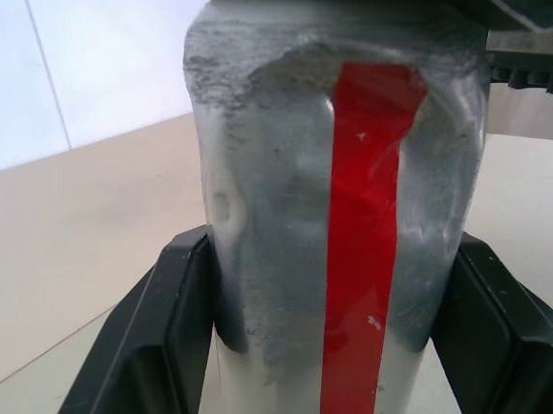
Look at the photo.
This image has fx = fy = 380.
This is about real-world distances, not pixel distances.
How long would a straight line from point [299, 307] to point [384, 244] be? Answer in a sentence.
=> I get 1.9 cm.
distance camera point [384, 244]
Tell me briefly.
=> 6.2 cm, roughly.
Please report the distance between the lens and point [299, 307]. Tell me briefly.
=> Around 6.8 cm.
